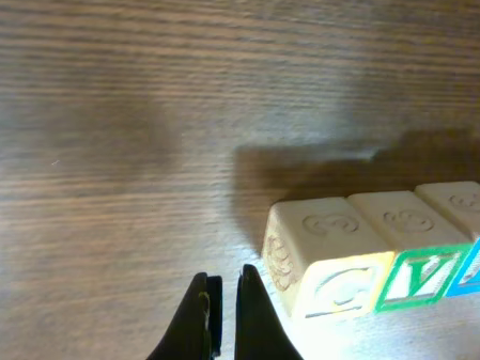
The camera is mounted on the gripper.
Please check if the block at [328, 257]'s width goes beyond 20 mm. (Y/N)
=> Y
